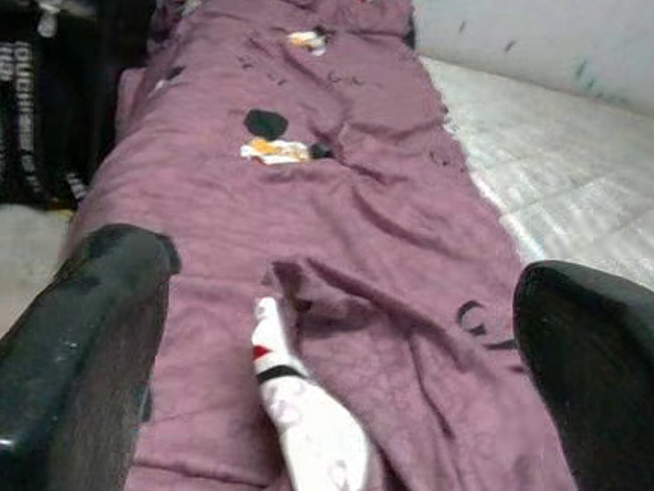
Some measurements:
**Tell me if the point at <20, 99> is beyond 200 centimetres from the camera.
A) Yes
B) No**
B

**Camera distance of the point at <458, 336>?
A) 139.6 centimetres
B) 35.7 centimetres
C) 70.6 centimetres
D) 276.0 centimetres**
B

**I'd like the distance from the camera to the point at <385, 60>.
A) 313.9 centimetres
B) 109.0 centimetres
C) 185.0 centimetres
D) 64.2 centimetres**
B

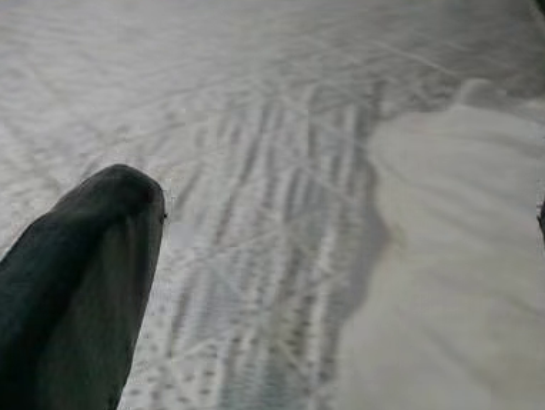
**Tell me if the point at <257, 390> is beyond 70 centimetres from the camera.
A) Yes
B) No**
B

**Camera distance of the point at <365, 280>?
A) 6.6 centimetres
B) 23.8 centimetres
C) 45.0 centimetres
D) 12.5 centimetres**
C

**I'd like the distance from the camera to the point at <317, 106>.
A) 158.8 centimetres
B) 88.2 centimetres**
B

